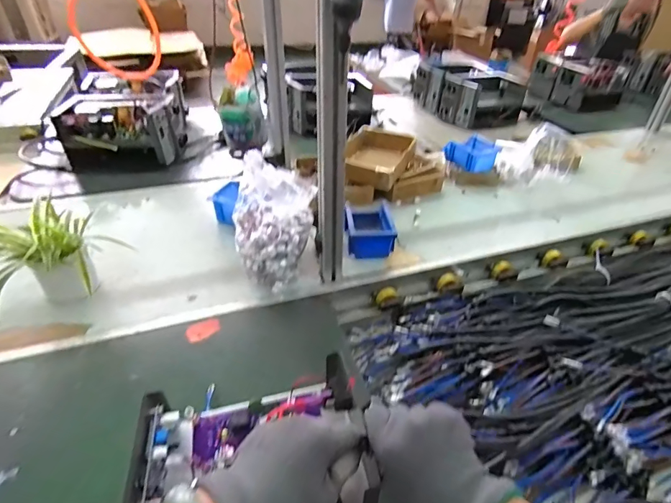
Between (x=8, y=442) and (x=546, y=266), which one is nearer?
(x=8, y=442)

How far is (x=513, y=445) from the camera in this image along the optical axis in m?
0.603

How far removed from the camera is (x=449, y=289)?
2.892 feet

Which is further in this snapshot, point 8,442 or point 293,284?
point 293,284

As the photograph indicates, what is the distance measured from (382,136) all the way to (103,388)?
91.9 cm

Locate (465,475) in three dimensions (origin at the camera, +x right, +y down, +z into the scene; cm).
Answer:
(10.5, 17.9, 32.1)

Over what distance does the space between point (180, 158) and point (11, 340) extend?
2.321 feet

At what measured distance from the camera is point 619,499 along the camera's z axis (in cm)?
57.0

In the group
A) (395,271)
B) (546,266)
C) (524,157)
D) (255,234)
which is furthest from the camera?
(524,157)

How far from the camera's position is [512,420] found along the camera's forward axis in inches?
25.87

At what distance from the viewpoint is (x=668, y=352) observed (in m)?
0.770

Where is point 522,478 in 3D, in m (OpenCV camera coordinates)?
(0.282, 0.341, 0.599)

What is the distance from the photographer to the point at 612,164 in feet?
4.299

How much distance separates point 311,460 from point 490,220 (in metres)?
0.874

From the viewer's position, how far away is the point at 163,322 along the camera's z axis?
0.777 meters

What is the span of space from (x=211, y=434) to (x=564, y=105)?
6.185ft

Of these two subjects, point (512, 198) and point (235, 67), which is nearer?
point (512, 198)

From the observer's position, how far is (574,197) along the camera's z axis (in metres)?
1.114

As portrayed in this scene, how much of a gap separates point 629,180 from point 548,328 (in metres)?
0.714

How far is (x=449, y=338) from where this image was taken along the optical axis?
2.504ft

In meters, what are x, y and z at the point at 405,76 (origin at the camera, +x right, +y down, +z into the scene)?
(0.348, -0.863, 1.999)

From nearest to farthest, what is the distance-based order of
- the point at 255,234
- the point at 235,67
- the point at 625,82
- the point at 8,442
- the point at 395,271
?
the point at 8,442 < the point at 255,234 < the point at 395,271 < the point at 235,67 < the point at 625,82

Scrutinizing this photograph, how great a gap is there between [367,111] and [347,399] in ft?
4.041
